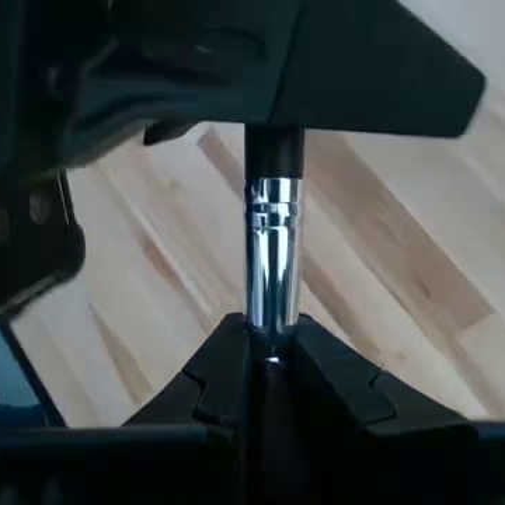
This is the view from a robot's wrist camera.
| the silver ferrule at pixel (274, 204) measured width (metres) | 0.011 |
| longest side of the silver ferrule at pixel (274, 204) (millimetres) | 36 |
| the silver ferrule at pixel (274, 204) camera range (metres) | 0.092 |
